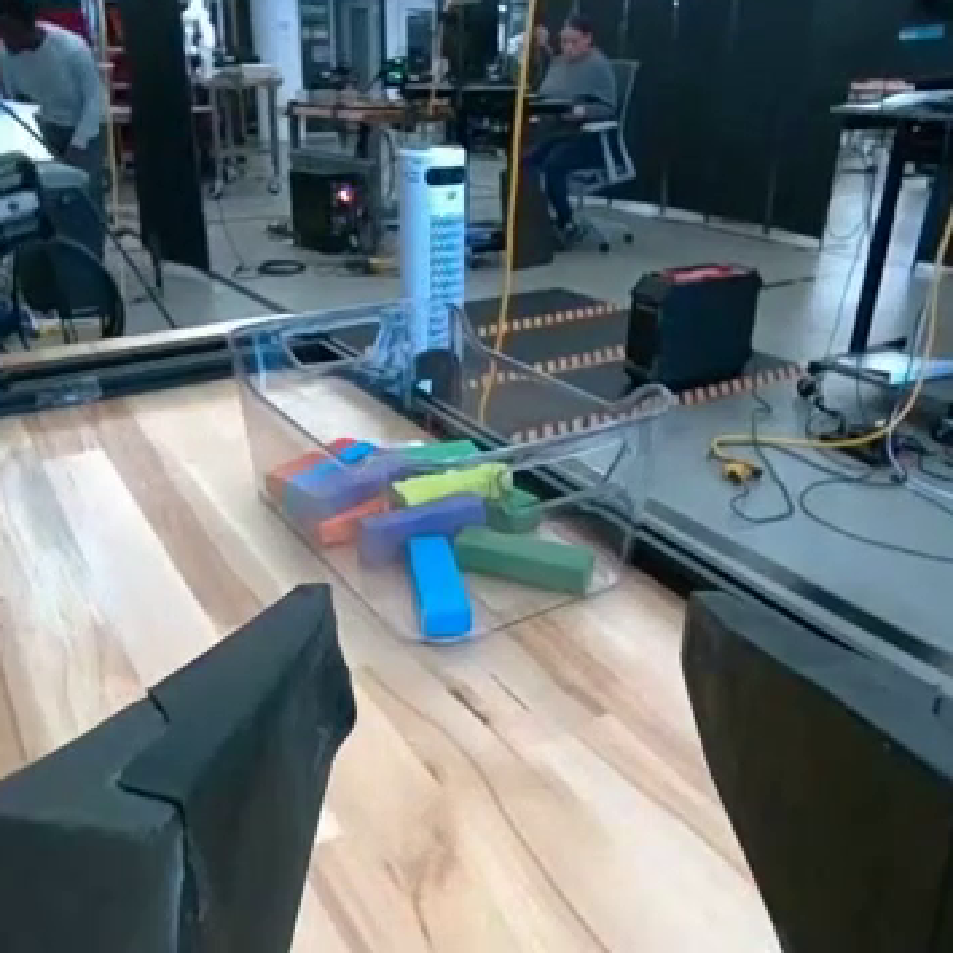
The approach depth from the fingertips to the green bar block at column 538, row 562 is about 33.7 cm.
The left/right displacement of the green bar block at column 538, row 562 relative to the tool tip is 4.3 cm right.
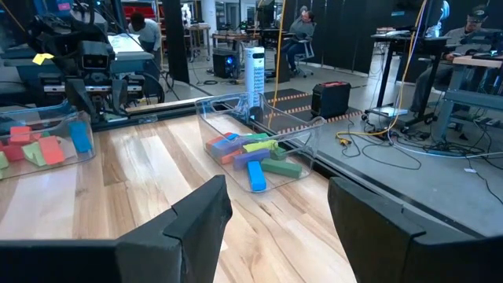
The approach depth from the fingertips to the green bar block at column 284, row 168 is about 33.7 cm.
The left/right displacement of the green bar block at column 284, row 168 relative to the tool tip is 4.0 cm right.
